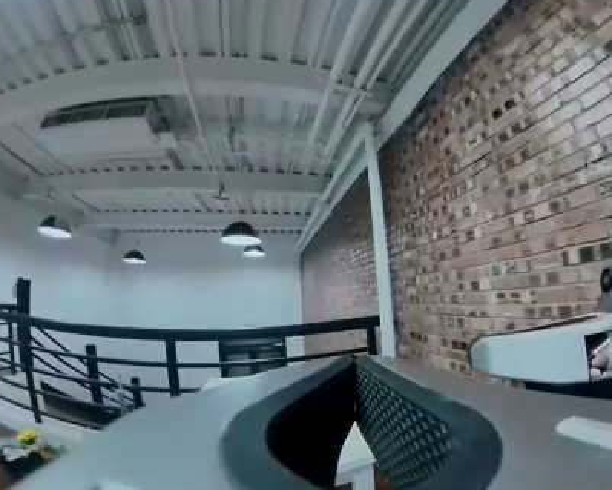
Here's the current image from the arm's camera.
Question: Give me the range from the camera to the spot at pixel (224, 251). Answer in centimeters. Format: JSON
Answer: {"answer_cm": 645}

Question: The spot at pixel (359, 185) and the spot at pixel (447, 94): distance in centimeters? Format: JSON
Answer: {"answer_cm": 140}

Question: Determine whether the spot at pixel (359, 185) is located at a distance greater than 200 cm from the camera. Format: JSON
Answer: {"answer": true}

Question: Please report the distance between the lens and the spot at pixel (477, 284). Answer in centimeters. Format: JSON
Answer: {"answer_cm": 88}

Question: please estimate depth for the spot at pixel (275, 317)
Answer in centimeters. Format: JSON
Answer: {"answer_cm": 629}

